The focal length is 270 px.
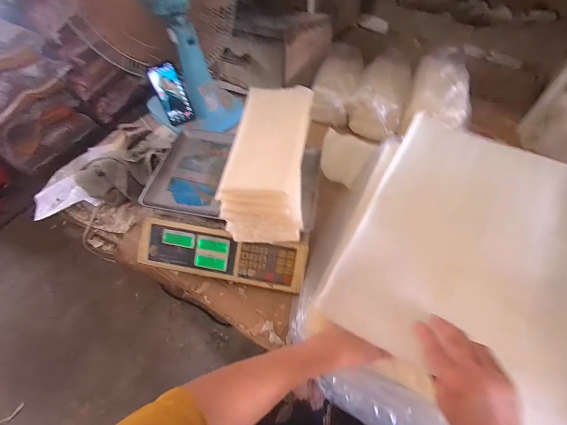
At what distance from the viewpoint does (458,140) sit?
56.8cm

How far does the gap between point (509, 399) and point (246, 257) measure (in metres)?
0.409

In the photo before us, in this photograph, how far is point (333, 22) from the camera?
1213 millimetres

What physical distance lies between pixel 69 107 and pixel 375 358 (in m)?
1.713

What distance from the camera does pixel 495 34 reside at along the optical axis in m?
0.991

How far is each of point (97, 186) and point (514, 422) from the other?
82.8 centimetres

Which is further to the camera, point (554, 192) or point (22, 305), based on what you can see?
point (22, 305)

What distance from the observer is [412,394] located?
444 mm

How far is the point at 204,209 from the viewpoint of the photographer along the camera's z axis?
20.85 inches

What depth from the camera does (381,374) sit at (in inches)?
17.94

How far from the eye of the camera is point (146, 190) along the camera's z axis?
1.764 ft

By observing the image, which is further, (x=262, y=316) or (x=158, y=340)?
(x=158, y=340)

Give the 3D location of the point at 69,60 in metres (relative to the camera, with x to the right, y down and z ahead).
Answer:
(-0.968, -0.691, 1.232)

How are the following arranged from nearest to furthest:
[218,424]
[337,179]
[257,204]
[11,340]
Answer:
[218,424]
[257,204]
[337,179]
[11,340]

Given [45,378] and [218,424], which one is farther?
[45,378]

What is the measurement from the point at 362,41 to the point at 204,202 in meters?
1.134

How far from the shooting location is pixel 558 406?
1.060 ft

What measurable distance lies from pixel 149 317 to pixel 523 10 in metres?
1.670

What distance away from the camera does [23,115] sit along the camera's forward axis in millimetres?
1198

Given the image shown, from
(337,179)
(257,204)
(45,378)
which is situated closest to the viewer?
(257,204)

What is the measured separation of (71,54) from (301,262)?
57.78 inches

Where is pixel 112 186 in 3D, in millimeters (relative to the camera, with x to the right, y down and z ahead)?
(-415, -64, 659)

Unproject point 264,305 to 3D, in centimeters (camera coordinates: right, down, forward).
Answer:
(-3.8, 18.3, 53.4)
